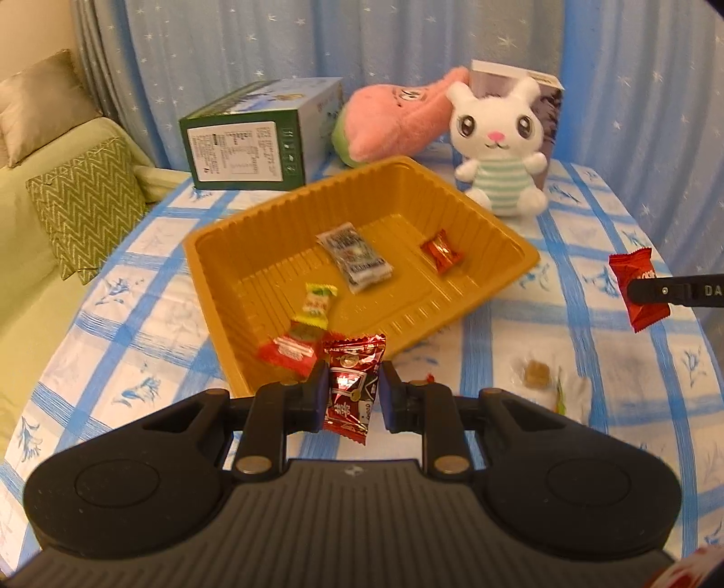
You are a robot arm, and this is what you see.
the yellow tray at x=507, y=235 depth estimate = 28.9 centimeters
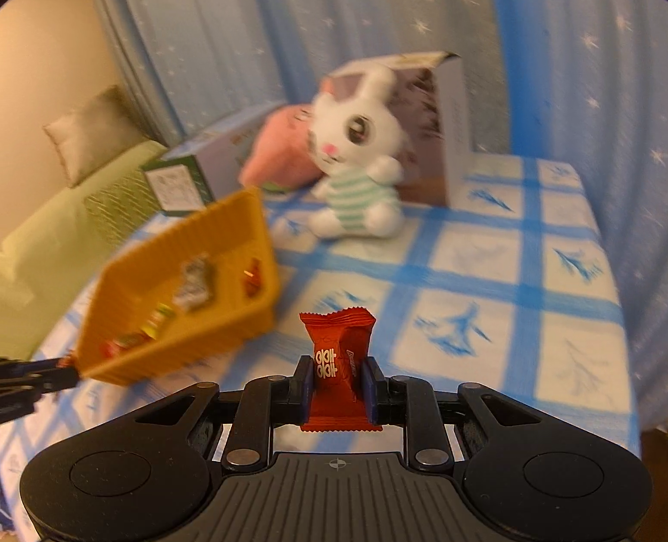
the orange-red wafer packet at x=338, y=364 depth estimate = 13.1 centimeters
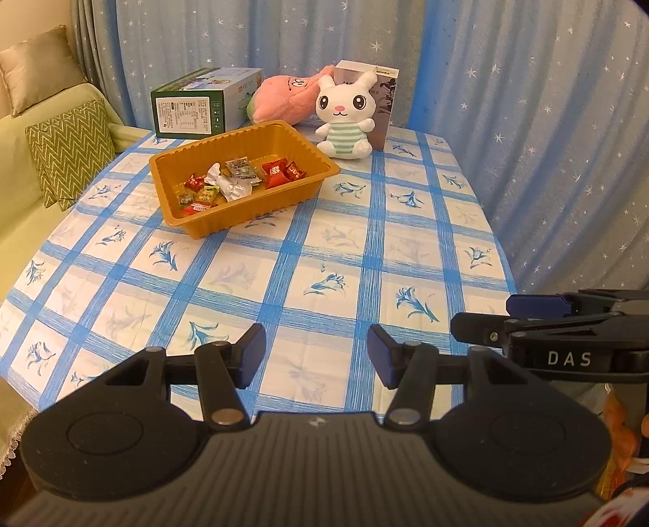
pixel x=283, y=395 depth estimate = 28.8 centimeters
